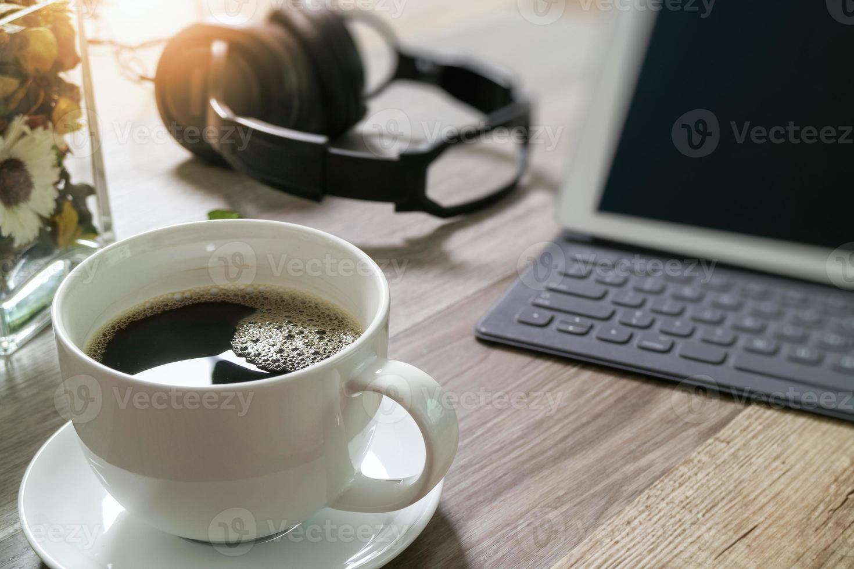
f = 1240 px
Operator: How far away from the viewer does the headphone ear cup located at (243,83) sit?
Robot: Judging by eye, the headphone ear cup located at (243,83) is 58.0 centimetres from the camera.
Operator: Compared to 6 centimetres, is the white coffee cup located at (241,421) wider?
Robot: Yes.
Operator: From this vantage point, how far off is the white ceramic cup rim located at (217,388)?
Robot: The white ceramic cup rim located at (217,388) is at a depth of 34.5 centimetres.
Operator: Estimate the physical length of the white ceramic cup rim located at (217,388) from the picture.
Robot: The estimated length of the white ceramic cup rim located at (217,388) is 10.2 centimetres.
Operator: To pick up the headphone ear cup located at (243,83), how wide is it across?
Robot: To fit around the headphone ear cup located at (243,83), the fingers should spread 7.5 centimetres.
